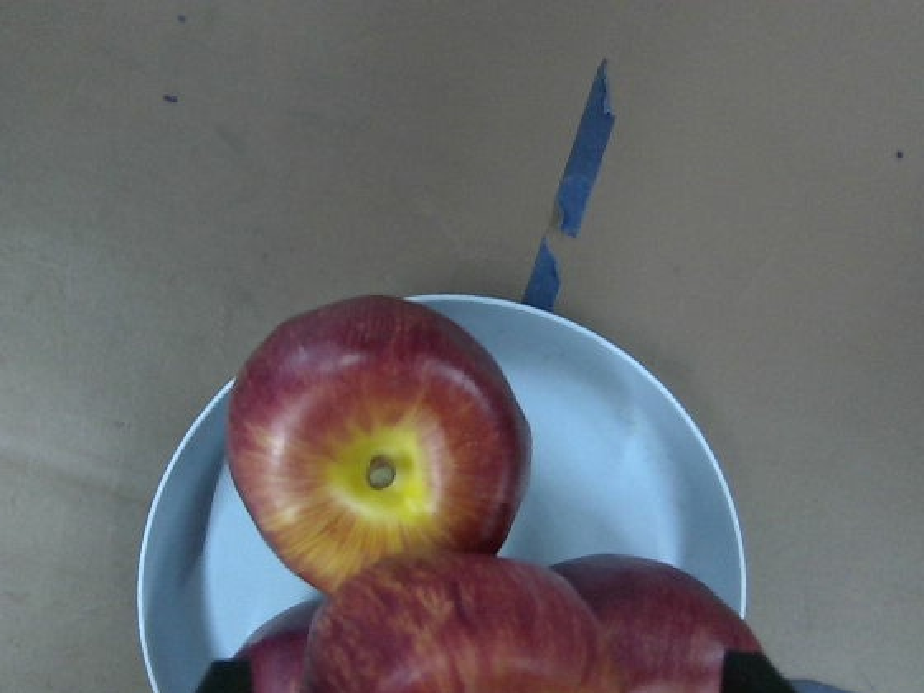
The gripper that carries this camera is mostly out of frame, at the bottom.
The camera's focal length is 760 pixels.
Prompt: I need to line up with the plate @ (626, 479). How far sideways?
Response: Right 2.0 in

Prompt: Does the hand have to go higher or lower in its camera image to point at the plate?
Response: Up

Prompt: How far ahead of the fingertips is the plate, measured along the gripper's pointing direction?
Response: 3.2 in

